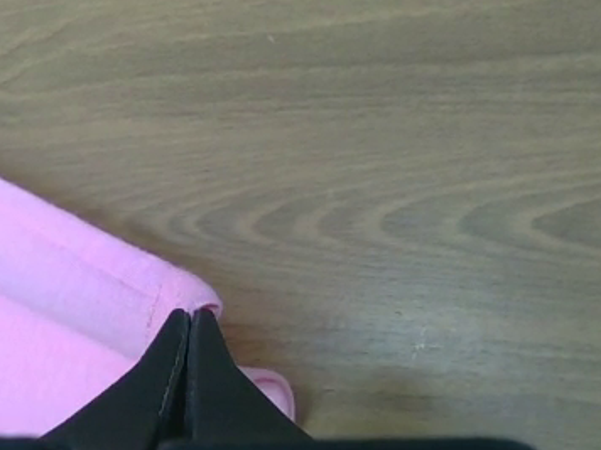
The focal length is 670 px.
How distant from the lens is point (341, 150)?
25.0 centimetres

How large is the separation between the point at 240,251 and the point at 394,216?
56 mm

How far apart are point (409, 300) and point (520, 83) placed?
87mm

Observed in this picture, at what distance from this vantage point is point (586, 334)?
0.736 feet

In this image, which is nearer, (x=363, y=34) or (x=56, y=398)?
(x=56, y=398)

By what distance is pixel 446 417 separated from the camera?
223mm

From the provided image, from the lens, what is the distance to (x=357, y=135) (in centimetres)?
25.0

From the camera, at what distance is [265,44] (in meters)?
0.264

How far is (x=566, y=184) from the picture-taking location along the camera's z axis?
0.778 ft

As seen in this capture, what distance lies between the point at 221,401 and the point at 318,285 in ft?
0.483

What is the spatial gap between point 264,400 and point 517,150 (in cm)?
17.6

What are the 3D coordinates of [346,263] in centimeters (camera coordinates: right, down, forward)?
(1.6, 1.4, 23.9)

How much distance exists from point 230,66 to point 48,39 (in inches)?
3.31

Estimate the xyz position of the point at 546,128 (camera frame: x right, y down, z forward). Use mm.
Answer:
(84, -33, 243)

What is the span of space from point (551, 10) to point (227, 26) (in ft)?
0.394

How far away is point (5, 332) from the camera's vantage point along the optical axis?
234 millimetres

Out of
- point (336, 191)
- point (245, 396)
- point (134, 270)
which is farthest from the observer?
point (336, 191)

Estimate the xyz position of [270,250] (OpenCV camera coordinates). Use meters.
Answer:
(-0.011, 0.009, 0.244)

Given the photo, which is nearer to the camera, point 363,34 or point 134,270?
point 134,270

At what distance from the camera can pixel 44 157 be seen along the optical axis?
0.264 m

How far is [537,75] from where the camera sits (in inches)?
9.76

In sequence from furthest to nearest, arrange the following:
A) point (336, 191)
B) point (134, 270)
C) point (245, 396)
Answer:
point (336, 191) > point (134, 270) > point (245, 396)

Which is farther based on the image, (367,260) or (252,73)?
(252,73)
